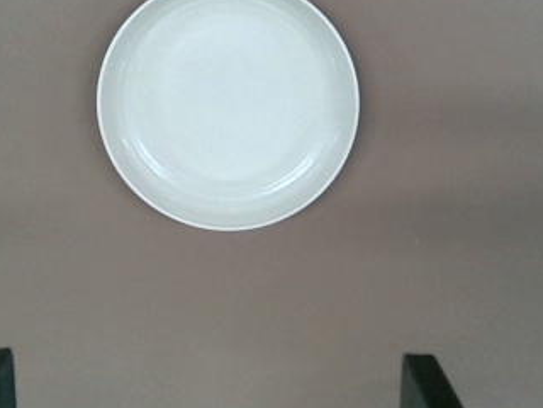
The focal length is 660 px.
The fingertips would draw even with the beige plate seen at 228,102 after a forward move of 360 mm.
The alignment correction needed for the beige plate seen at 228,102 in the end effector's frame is 8 mm to the left and 38 mm up.
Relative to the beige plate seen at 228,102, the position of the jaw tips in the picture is lower.
